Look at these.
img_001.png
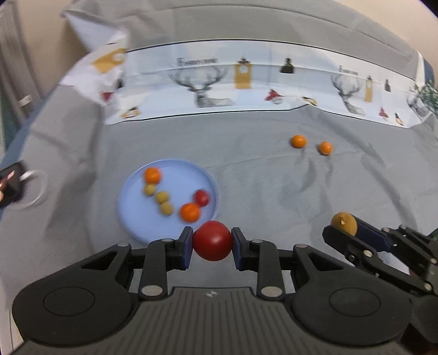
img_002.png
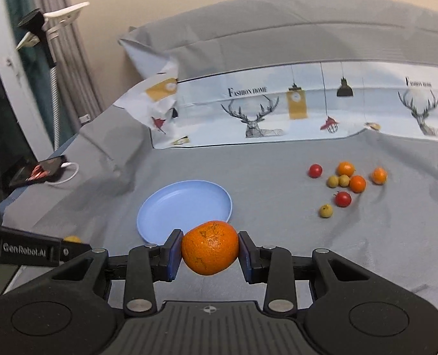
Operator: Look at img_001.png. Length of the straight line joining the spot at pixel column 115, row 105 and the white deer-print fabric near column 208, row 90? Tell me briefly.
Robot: Just about 31.2 centimeters.
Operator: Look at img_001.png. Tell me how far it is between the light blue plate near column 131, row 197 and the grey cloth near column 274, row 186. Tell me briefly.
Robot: About 30.5 centimeters apart.
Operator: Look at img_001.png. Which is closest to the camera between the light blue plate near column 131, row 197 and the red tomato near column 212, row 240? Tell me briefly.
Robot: Closer: the red tomato
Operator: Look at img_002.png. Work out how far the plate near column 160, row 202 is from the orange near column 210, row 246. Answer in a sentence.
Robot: That's roughly 43.2 centimeters.
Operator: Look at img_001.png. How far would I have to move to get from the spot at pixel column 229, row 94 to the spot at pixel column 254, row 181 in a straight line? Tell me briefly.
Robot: Around 35.4 centimeters, point to point.
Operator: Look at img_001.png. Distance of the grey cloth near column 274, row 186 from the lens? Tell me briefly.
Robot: About 43.9 centimeters from the camera.
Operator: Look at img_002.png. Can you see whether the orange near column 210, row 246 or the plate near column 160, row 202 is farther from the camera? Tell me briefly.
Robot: The plate, I'd say.
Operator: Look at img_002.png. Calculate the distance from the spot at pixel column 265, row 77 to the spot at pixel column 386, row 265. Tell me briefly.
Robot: Somewhere around 62.3 centimeters.
